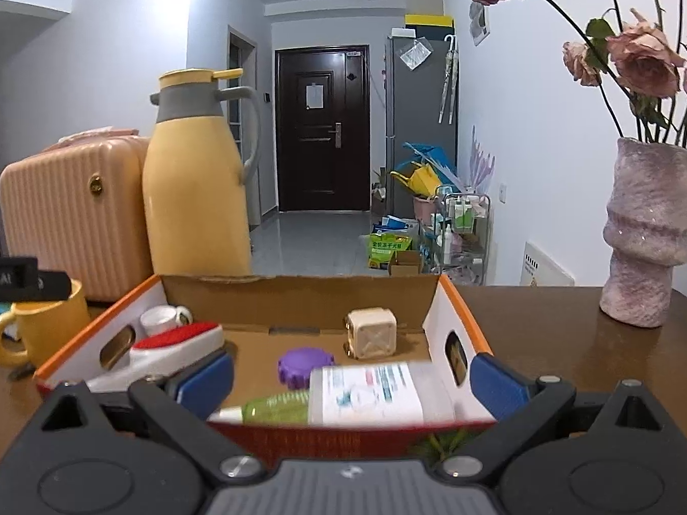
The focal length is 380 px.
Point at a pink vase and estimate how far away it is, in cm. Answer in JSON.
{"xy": [650, 226], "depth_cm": 35.6}
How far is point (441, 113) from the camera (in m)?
2.753
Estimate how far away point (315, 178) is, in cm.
467.3
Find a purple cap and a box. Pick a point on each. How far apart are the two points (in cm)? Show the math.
Purple cap: pixel (296, 364), depth ≈ 33.3 cm
Box: pixel (406, 263), depth ≈ 221.2 cm
Gap in the image plane ≈ 37.9 cm
Depth gap = 221.2 - 33.3 = 187.9 cm
Total distance = sqrt(gap in the image plane^2 + depth gap^2) = sqrt(37.9^2 + 187.9^2) = 191.7 cm
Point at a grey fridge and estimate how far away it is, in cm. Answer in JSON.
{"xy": [412, 93], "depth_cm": 272.5}
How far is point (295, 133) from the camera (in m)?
4.519
